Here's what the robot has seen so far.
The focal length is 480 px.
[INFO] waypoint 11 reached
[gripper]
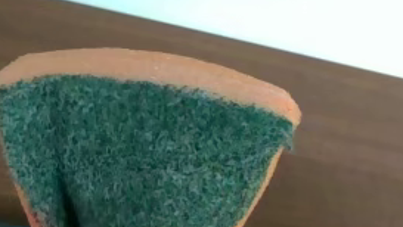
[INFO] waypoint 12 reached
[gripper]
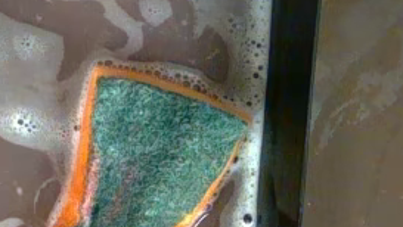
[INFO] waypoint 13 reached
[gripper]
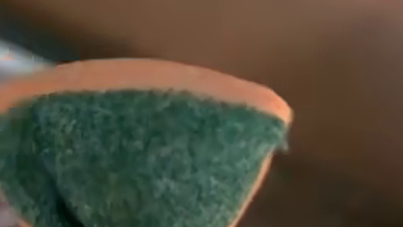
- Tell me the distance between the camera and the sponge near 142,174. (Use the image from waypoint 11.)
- 9.4 cm
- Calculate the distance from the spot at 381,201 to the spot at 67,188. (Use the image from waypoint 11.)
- 46.3 cm
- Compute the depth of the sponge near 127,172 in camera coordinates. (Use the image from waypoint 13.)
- 8.2 cm
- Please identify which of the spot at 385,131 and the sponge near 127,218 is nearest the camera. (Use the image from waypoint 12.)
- the sponge near 127,218
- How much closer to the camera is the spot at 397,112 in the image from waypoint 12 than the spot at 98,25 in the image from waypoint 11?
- 33.7 cm
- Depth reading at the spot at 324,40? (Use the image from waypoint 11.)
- 58.2 cm
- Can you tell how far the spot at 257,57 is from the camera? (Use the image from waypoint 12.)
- 17.4 cm
